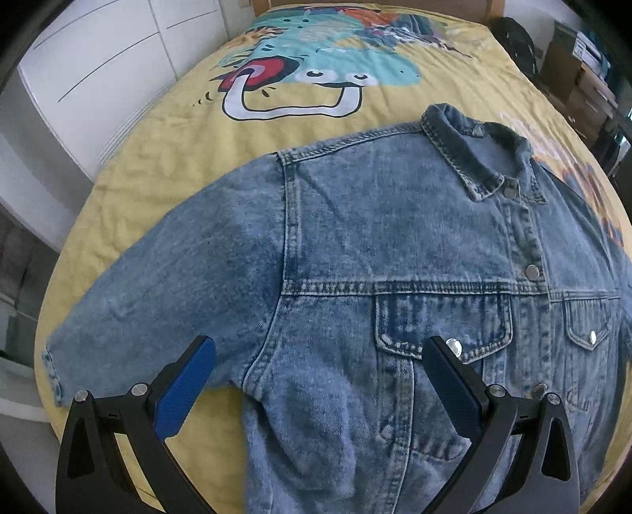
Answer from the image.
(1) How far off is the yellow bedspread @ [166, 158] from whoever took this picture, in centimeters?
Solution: 29.8 cm.
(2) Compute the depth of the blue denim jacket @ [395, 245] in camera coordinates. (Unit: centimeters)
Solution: 19.5 cm.
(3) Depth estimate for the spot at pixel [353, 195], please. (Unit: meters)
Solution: 0.218 m.
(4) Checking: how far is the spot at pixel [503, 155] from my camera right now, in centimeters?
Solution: 23.6 cm.
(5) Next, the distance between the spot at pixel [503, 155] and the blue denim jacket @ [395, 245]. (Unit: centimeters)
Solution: 24.0 cm.
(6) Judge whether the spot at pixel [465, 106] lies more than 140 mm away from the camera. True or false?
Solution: True.
